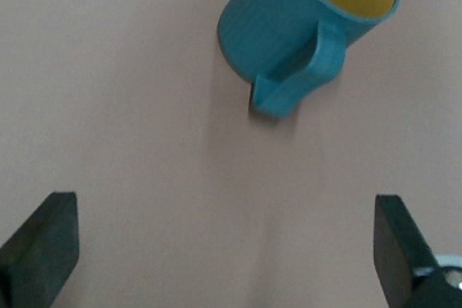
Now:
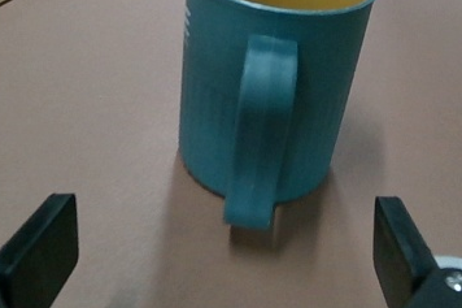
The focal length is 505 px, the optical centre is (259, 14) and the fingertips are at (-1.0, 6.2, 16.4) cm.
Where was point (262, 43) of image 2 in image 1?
[328, 31]
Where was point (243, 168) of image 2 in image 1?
[279, 81]
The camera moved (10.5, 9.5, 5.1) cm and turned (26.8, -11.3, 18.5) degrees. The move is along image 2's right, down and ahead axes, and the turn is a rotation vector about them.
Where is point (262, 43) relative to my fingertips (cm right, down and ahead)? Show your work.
Match in image 1: (328, 31)
Lens distortion: small
Corrected for the turn = (328, 31) rotated by (-26.8, 11.3, -18.5) degrees = (495, 247)
Shift in x = 495 - 262 = 233 px
Pixels from centre = 495 - 259 = 236 px
Depth = (focal length * move right - pixels from centre * move ahead) / shift = (505 * 10.5 - 236 * 5.1) / 233 = (5302.5 - 1203.6) / 233 = 4098.9 / 233 = 17.6 cm
Right of the camera = (x - centre x) * depth / focal length = (262 - 259) * 17.6 / 505 = 0.1 cm
Down from the camera = (y - centre y) * depth / focal length = (43 - 14) * 17.6 / 505 = 1.0 cm
From the fingertips = (right, down, depth) - fingertips = (0.1, 1.0, 17.6) - (-1.0, 6.2, 16.4) = (1.1, -5.2, 1.2) cm
Between the fingers? no
